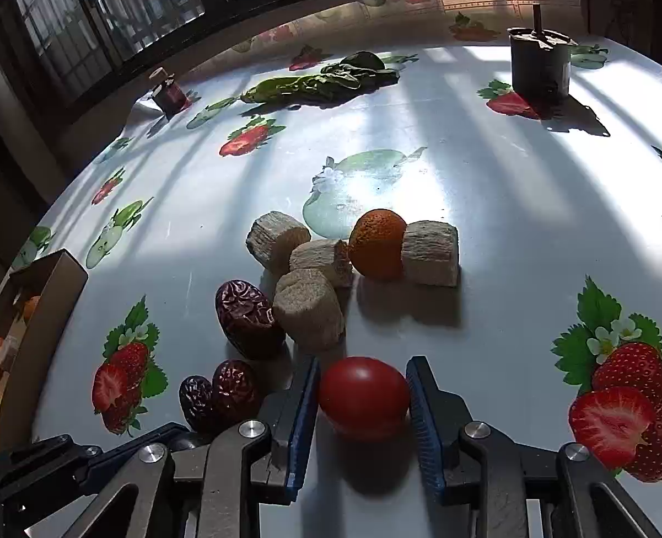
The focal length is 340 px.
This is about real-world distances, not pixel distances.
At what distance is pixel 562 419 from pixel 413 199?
14.2cm

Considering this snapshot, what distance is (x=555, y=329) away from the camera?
0.117 m

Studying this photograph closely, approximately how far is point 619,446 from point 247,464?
0.415ft

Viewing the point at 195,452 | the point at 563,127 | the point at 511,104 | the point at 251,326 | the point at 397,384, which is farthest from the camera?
the point at 511,104

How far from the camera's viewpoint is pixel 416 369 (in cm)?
10.6

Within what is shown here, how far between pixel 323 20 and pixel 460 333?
1.847 feet

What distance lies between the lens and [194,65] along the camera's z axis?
1.118 metres

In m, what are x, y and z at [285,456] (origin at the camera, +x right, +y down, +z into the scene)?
(-0.012, 0.044, 0.071)

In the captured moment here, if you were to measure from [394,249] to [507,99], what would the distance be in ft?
0.716

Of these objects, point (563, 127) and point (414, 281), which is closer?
point (414, 281)

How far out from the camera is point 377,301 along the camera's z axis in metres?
0.155

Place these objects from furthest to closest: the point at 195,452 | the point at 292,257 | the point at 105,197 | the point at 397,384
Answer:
the point at 105,197, the point at 292,257, the point at 397,384, the point at 195,452

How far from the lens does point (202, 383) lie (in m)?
0.140

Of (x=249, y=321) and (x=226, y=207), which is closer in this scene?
(x=249, y=321)

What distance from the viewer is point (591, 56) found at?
26.4cm

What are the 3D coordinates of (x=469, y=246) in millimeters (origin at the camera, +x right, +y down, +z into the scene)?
(68, -11, 158)

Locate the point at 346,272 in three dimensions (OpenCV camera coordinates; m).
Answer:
(0.007, 0.002, 0.158)

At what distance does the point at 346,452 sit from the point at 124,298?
0.658 ft

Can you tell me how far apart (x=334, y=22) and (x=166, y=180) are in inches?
15.13

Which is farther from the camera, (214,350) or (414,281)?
(214,350)

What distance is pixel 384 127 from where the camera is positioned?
0.258 m

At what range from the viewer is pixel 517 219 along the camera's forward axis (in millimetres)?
159

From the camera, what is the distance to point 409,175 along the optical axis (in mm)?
208
